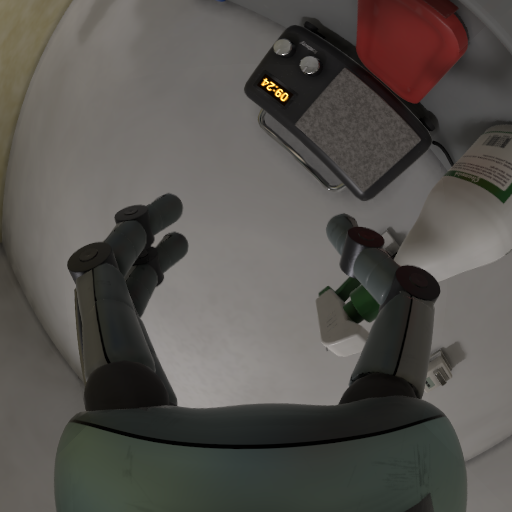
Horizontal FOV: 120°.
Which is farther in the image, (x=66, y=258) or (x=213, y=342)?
(x=66, y=258)

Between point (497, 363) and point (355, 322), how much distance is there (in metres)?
0.581

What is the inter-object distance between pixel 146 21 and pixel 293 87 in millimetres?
533

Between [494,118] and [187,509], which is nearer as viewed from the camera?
[187,509]

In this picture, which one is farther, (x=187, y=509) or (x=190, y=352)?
(x=190, y=352)

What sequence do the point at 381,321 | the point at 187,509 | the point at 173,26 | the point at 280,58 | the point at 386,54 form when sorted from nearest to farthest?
the point at 187,509
the point at 381,321
the point at 386,54
the point at 280,58
the point at 173,26

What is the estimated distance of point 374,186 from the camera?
0.289 m

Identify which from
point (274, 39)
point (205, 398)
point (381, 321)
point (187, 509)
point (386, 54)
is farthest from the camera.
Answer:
point (205, 398)

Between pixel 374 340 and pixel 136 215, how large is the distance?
0.100 meters

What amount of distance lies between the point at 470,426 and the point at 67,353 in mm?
1856

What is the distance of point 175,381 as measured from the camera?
2.298 feet

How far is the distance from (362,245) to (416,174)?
1.180 ft

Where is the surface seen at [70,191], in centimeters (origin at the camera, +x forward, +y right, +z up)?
(62.6, -61.3, 21.3)

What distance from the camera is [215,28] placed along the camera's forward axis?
35.7 centimetres

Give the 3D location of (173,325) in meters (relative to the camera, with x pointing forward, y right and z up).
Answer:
(0.616, -0.222, -0.187)

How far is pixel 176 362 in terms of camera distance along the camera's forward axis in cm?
66.4

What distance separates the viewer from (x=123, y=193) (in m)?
0.547

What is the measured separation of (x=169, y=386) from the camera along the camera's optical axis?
0.211 feet

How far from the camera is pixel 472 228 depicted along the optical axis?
11.8 centimetres

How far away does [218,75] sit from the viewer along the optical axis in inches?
15.45

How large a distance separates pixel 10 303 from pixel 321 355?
178.2cm

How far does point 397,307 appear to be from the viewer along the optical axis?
68mm

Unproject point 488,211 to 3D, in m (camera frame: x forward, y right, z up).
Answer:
(0.108, 0.154, 0.029)
